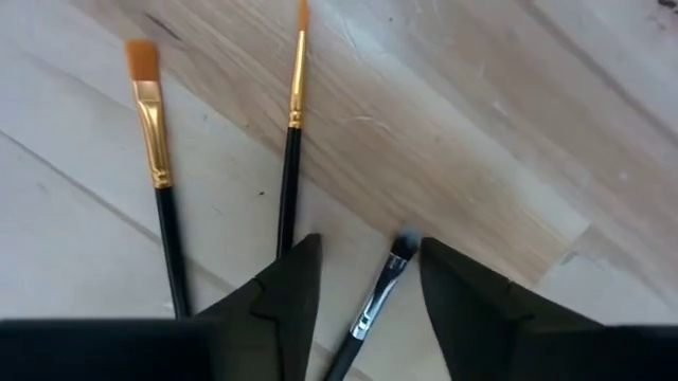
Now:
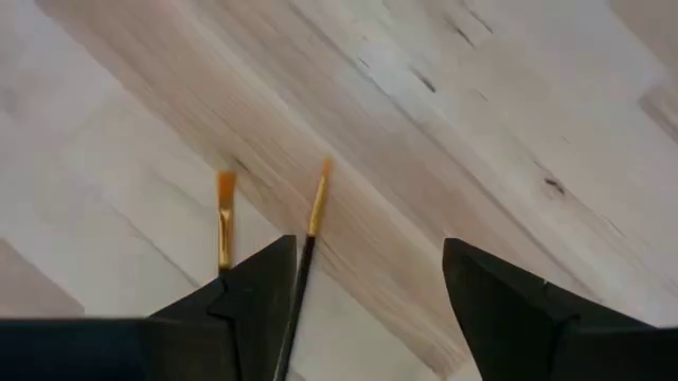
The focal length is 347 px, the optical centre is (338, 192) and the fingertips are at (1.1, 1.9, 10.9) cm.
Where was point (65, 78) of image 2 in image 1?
out of view
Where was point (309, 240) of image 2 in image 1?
[292, 141]
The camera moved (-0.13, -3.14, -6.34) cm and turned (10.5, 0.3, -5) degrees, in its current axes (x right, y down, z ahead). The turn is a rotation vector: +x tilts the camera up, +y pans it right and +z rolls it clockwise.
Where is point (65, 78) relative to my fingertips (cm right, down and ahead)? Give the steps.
Match in image 1: out of view, so can't triangulate
Depth ≈ 15.7 cm
Right of the camera ≈ -12.5 cm
Down from the camera ≈ -5.2 cm
Offset = (right, down, depth) - fingertips = (-12.5, -5.2, 15.7) - (1.1, 1.9, 10.9) = (-13.6, -7.1, 4.8) cm
If I closed now, would that point be between the fingertips? no
